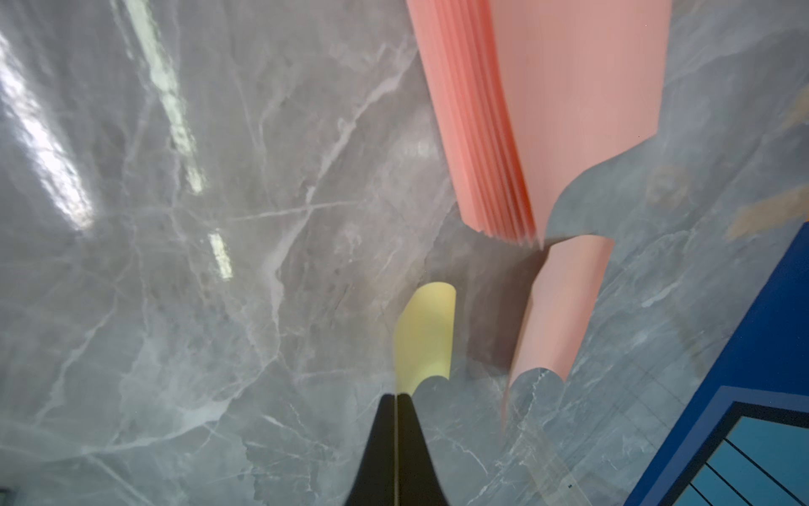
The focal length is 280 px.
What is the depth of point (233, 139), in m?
0.077
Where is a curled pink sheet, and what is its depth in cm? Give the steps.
Pixel: (565, 306)
Opposite edges: (540, 368), (582, 235)
Span in the image = sqrt((582 - 540)^2 + (368 - 235)^2) = 139 px
Actual span ≈ 7.3 cm
Depth = focal length * actual span / span in the image = 280 * 7.3 / 139 = 14.7 cm
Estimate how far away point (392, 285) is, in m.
0.111
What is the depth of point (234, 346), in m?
0.105
